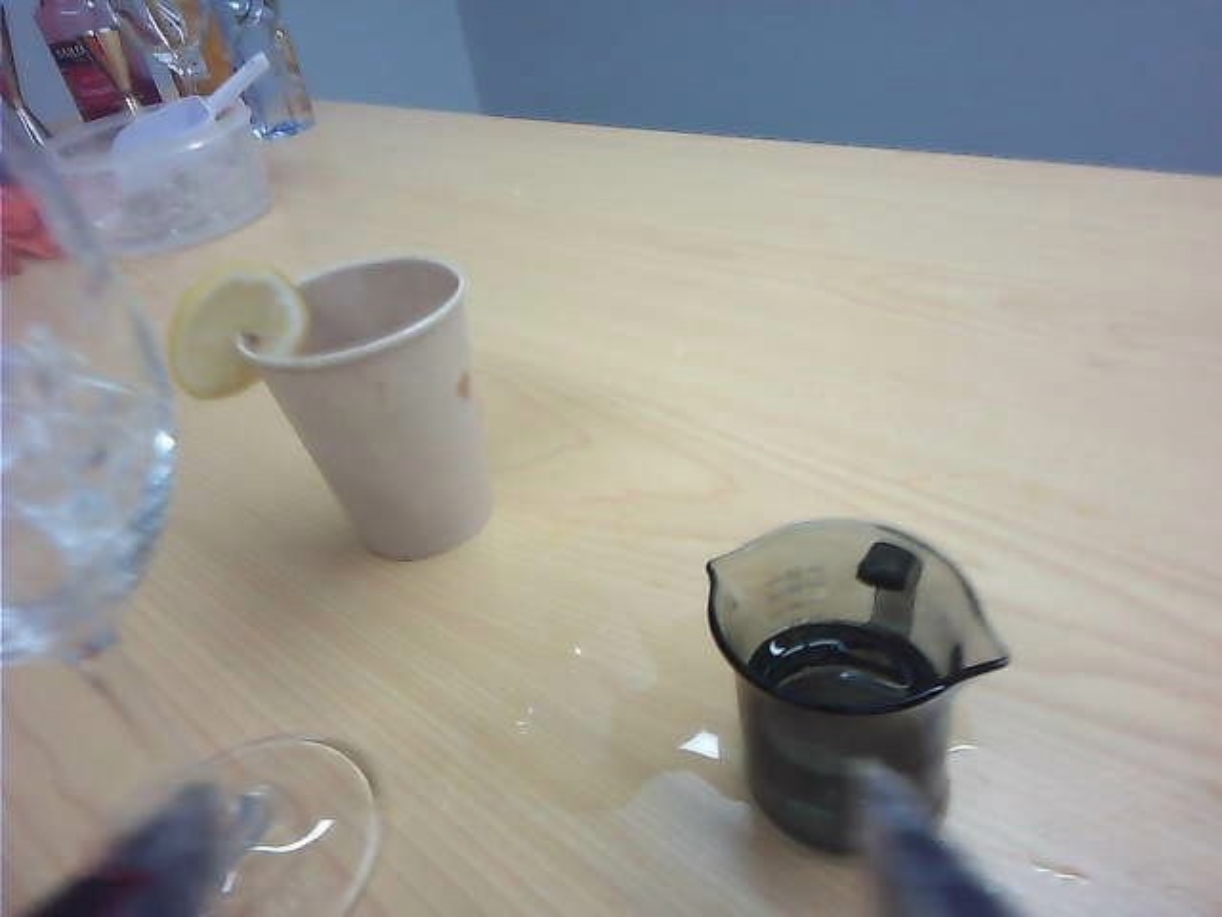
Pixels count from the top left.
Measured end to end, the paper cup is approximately 0.108m.
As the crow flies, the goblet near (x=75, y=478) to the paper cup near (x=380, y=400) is 0.133m.
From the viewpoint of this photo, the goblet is 0.145m away.
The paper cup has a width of 0.063m.
